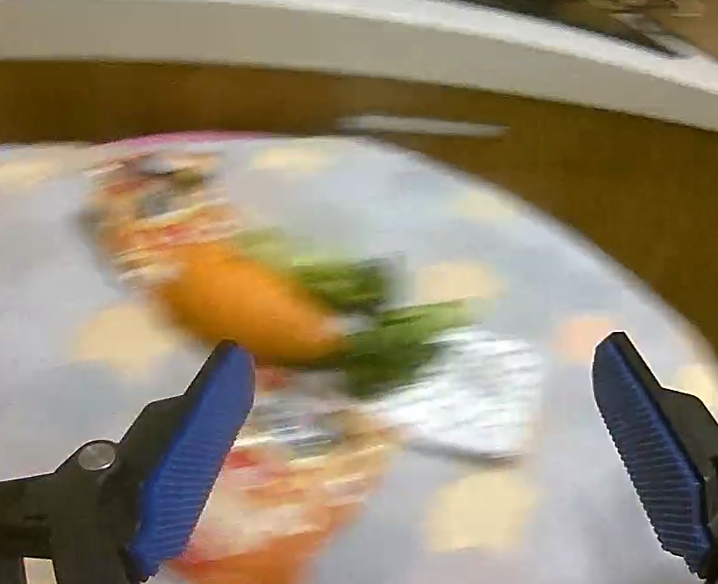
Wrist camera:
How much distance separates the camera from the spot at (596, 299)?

0.354 metres.

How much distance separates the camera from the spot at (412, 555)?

0.214 metres.

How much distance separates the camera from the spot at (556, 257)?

0.377 metres.

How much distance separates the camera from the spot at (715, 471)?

0.070 metres.

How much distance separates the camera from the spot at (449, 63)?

0.408 metres.

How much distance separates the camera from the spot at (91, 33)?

0.324 metres.

